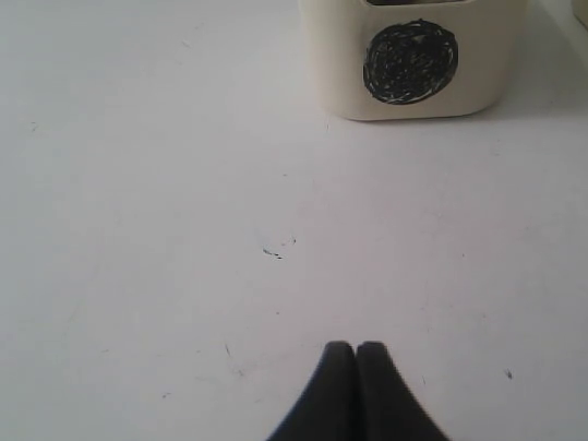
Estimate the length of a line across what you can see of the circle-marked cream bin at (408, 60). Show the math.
Actual size: about 14.8 cm
Edge pixels: (311, 60), (510, 60)
Size in pixels = 510 - 311 = 199 px
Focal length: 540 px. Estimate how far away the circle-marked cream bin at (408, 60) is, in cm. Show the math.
Depth = focal length * actual size / size in pixels = 540 * 14.8 / 199 = 40.2 cm
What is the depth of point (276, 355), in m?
0.270
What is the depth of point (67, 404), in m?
0.254
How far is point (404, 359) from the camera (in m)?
0.265
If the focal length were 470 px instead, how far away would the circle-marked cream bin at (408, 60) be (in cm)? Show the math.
Depth = focal length * actual size / size in pixels = 470 * 14.8 / 199 = 35.0 cm
